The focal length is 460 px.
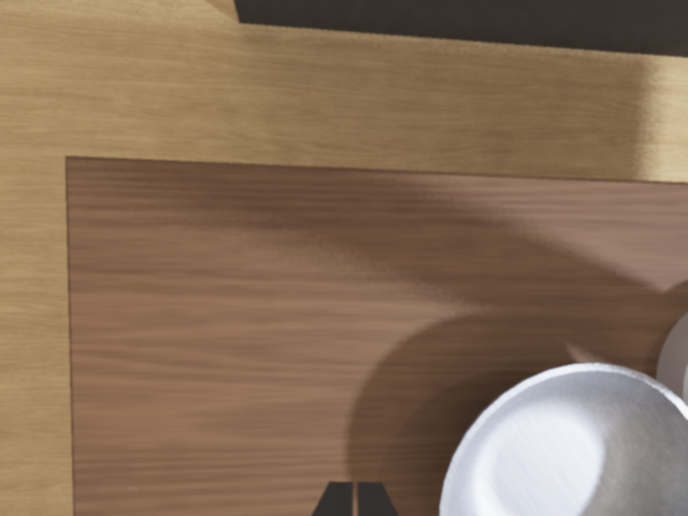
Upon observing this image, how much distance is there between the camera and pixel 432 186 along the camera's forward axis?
0.728ft

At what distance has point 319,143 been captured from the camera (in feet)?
3.12

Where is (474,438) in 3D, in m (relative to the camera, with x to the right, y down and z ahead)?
(0.063, 0.087, 0.221)

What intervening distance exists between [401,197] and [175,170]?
10.6 centimetres

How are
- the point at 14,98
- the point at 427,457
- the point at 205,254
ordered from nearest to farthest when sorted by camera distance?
the point at 205,254 < the point at 427,457 < the point at 14,98

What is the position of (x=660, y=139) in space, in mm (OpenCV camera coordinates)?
(720, -270, 1037)

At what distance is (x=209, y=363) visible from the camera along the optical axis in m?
0.22

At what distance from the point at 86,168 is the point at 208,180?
0.173 feet

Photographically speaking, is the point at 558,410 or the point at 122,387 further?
the point at 558,410

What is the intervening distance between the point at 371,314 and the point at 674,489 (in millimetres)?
175

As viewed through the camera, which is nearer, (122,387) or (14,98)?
(122,387)

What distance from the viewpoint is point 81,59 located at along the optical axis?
2.907ft

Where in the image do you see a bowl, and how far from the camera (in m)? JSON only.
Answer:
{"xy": [574, 448], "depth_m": 0.239}

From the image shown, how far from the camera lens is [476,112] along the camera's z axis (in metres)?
0.98

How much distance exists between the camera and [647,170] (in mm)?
1041

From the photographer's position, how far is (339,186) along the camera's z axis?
21.7 centimetres

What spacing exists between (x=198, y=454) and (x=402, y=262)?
0.14 meters

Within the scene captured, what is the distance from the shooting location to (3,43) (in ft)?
2.85
